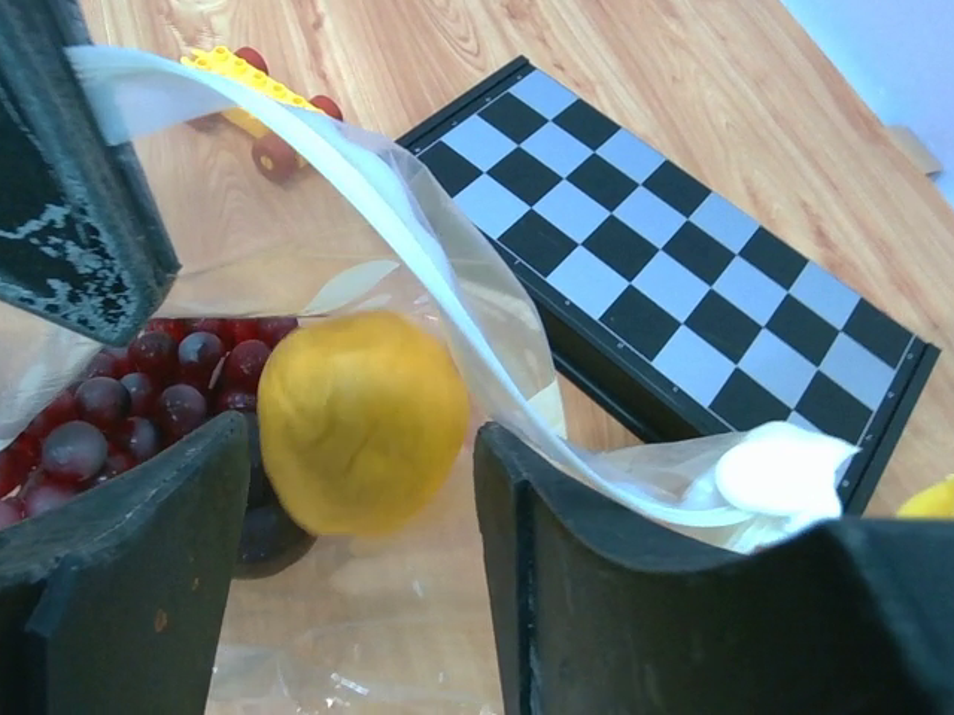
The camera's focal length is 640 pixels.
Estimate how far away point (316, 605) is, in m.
0.289
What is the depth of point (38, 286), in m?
0.089
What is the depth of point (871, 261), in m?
0.448
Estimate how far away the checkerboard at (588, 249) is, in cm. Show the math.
Real size ≈ 31.7 cm
Edge pixels: (418, 128), (884, 462)
Apparent size = √((884 - 418)² + (462 - 128)²) = 573 px
Distance from the camera = focal length · real size / apparent size = 640 · 31.7 / 573 = 35.4 cm
